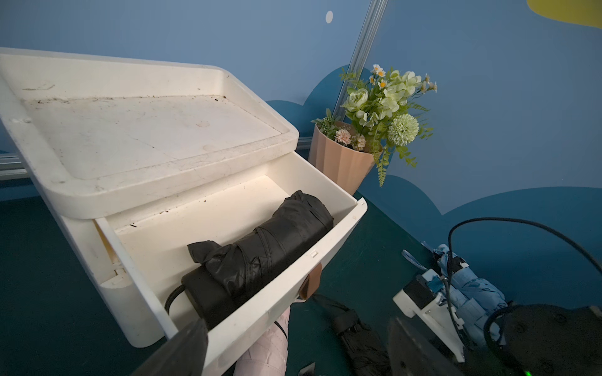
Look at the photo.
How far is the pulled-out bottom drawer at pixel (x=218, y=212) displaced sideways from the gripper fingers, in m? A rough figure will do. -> Left: 0.10 meters.
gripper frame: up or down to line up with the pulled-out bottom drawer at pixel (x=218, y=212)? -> Down.
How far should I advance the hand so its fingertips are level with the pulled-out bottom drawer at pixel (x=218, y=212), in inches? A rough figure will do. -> 7 inches.
